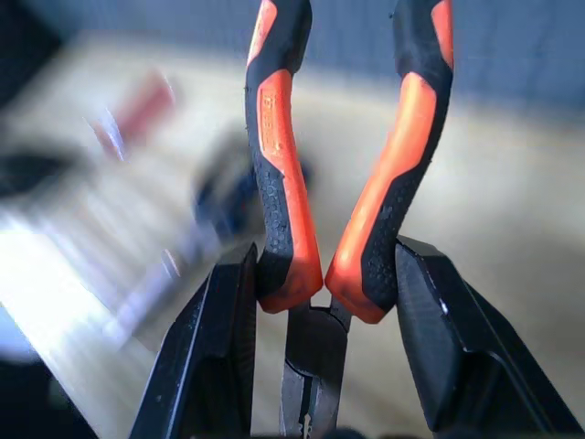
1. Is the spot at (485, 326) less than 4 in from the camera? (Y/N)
Y
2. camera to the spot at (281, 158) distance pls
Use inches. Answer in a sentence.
The spot at (281, 158) has a depth from the camera of 3.5 in.
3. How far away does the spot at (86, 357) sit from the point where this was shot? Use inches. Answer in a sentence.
From where the picture was taken, the spot at (86, 357) is about 11.3 in away.
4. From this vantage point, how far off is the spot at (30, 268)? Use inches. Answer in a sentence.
From the look of it, the spot at (30, 268) is 14.3 in from the camera.
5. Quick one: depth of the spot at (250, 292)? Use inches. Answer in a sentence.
The distance from the camera to the spot at (250, 292) is 3.4 in.
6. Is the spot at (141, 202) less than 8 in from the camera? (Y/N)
N
